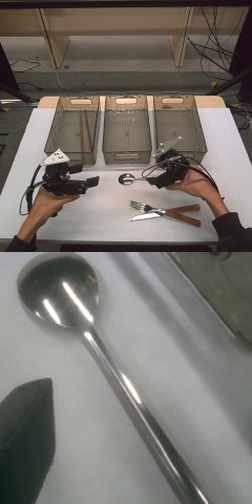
Input: The spoon seen at (x=106, y=354) — depth? Roughly is fine.
Output: approximately 16 cm
Input: Need depth of pixel (x=188, y=361) from the camera. Roughly is fine.
Output: approximately 15 cm
Input: Guess how far pixel (x=88, y=498) is from the lens. Roughly is fine.
Output: approximately 14 cm
Input: What is the depth value of pixel (x=112, y=315)? Roughly is fine.
Output: approximately 16 cm
Input: Camera distance of pixel (x=40, y=335)? Roughly is fine.
Output: approximately 16 cm
Input: What depth would a depth sensor at the camera report for pixel (x=34, y=490)? Roughly is fine.
Output: approximately 8 cm
Input: Pixel (x=53, y=268) is less than 8.9 cm from camera, true? Yes or no?
Output: no
